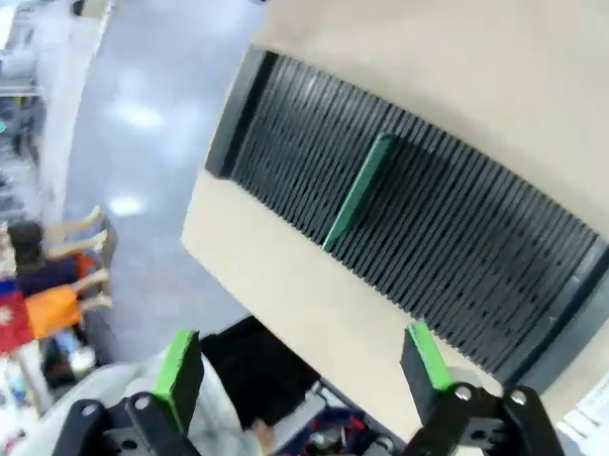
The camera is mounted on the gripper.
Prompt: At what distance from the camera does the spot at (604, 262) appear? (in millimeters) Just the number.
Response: 236

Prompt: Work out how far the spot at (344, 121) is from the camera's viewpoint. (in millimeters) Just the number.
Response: 371

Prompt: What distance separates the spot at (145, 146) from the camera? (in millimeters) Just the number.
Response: 1985

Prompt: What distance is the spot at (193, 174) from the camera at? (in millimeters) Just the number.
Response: 1773

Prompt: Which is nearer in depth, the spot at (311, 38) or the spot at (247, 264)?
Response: spot at (311, 38)

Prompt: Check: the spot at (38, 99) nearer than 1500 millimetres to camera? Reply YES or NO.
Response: NO.

